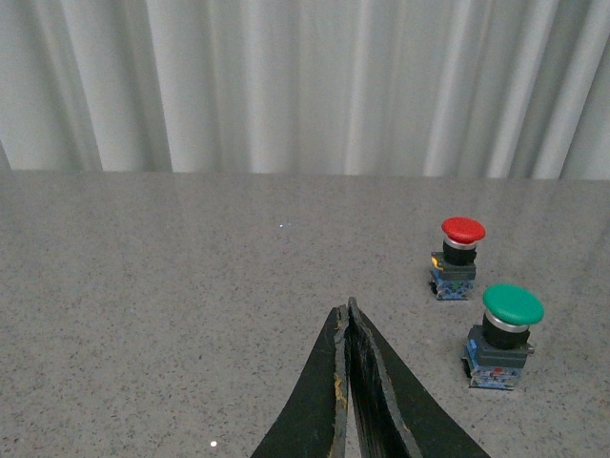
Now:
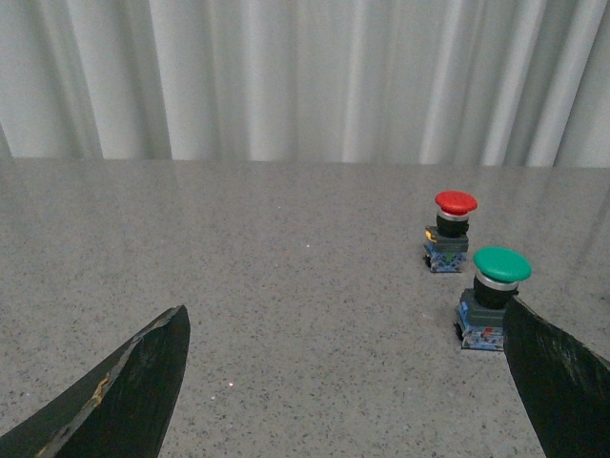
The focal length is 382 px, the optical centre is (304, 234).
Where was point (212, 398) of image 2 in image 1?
[212, 444]
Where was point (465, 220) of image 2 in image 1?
[473, 249]
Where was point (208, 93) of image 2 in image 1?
[208, 105]
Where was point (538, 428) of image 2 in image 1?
on the gripper
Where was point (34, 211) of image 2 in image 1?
[32, 230]
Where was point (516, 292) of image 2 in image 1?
[527, 333]
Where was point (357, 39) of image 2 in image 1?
[361, 51]
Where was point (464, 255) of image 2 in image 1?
[471, 282]
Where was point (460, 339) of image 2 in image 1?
[468, 377]
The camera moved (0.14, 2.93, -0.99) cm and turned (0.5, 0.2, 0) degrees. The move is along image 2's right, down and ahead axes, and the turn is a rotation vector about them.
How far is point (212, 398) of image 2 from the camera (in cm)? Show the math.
Match in image 1: (212, 444)
Lens distortion: small
With the camera's turn undone = (212, 444) rotated by (-0.5, -0.2, 0) degrees = (210, 449)
Disparity in y = 449 − 398 = 51 px
Pixels from centre = 449 − 234 = 215 px
Depth = (focal length × move down − pixels from centre × move ahead) ÷ disparity = (382 × 2.93 − 215 × (-0.99)) ÷ 51 = (1119.26 − (-212.85)) ÷ 51 = 1332.11 ÷ 51 = 26.1 cm
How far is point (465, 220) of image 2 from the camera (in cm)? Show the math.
Match in image 1: (473, 249)
Lens distortion: small
With the camera's turn undone = (473, 249) rotated by (-0.5, -0.2, 0) degrees = (471, 252)
Disparity in y = 252 − 220 = 32 px
Pixels from centre = 252 − 234 = 18 px
Depth = (focal length × move down − pixels from centre × move ahead) ÷ disparity = (382 × 2.93 − 18 × (-0.99)) ÷ 32 = (1119.26 − (-17.82)) ÷ 32 = 1137.08 ÷ 32 = 35.5 cm
